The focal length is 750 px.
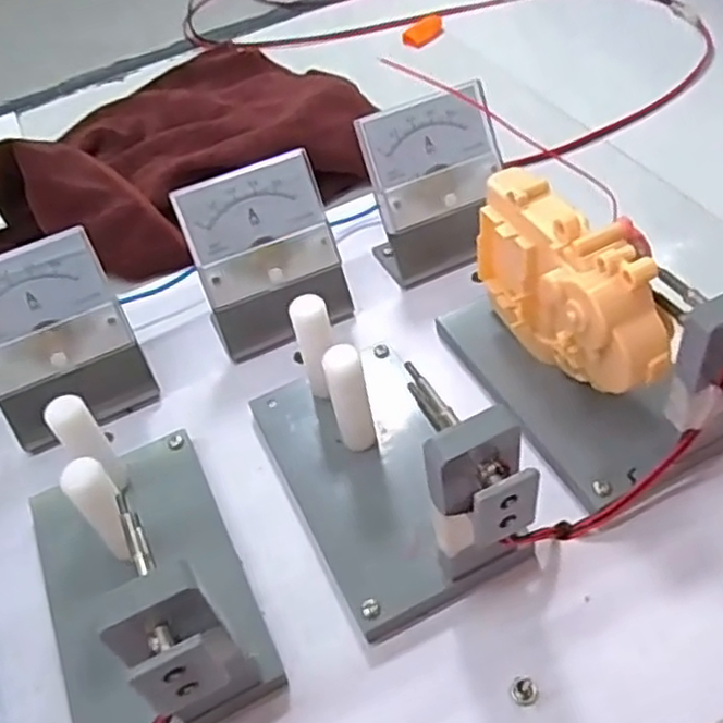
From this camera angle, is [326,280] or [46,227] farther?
[46,227]

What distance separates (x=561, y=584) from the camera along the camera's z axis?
0.267 meters

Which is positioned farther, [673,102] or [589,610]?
[673,102]

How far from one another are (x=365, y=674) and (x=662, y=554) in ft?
0.378

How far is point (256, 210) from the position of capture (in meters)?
0.341

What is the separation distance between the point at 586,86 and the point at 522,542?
470 millimetres

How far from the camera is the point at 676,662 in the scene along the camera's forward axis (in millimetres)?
247

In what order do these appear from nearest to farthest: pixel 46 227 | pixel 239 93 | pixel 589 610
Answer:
pixel 589 610 < pixel 46 227 < pixel 239 93

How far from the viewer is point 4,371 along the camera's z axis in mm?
316

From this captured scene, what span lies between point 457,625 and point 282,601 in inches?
2.55

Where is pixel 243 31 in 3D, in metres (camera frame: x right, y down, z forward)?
(-0.123, -0.345, 0.781)

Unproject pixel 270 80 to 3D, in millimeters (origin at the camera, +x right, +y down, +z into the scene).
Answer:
(-77, -238, 631)

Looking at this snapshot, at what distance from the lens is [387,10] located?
0.780 meters

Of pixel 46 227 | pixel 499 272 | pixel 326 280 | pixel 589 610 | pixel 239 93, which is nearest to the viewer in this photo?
pixel 589 610

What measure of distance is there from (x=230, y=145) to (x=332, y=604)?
13.52 inches

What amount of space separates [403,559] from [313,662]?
0.154 ft

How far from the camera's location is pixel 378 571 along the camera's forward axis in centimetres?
26.6

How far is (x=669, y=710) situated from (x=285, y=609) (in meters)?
0.132

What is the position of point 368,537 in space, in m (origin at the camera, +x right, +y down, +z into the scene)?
(0.003, 0.065, 0.275)

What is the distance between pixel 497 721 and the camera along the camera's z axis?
0.782ft

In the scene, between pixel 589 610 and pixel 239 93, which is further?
pixel 239 93

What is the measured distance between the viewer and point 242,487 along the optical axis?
1.018 ft

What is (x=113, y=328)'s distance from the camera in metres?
0.325
